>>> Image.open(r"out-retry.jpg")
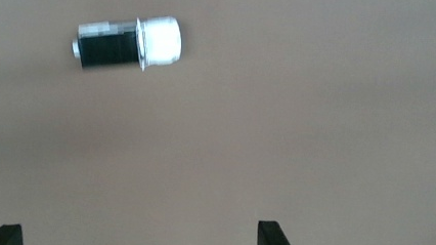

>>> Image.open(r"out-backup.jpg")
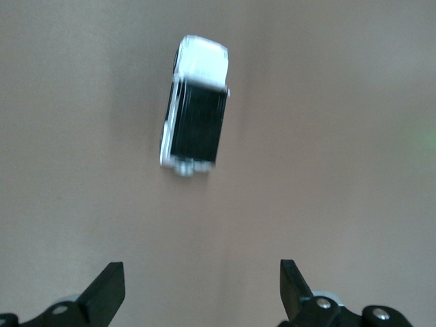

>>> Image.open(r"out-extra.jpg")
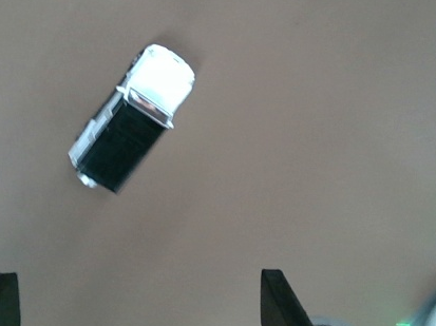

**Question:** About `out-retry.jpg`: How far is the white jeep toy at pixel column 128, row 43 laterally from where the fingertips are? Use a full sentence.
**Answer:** In the left-right direction, the white jeep toy at pixel column 128, row 43 is displaced from the claw by 39 mm left.

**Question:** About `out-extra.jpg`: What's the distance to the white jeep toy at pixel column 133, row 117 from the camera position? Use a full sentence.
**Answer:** Along the camera's viewing axis, the white jeep toy at pixel column 133, row 117 is 337 mm out.

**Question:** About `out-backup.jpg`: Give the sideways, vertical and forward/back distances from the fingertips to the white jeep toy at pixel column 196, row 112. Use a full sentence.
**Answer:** The fingertips will meet the white jeep toy at pixel column 196, row 112 after a gripper-frame move of 11 mm left, 103 mm up and 79 mm forward.

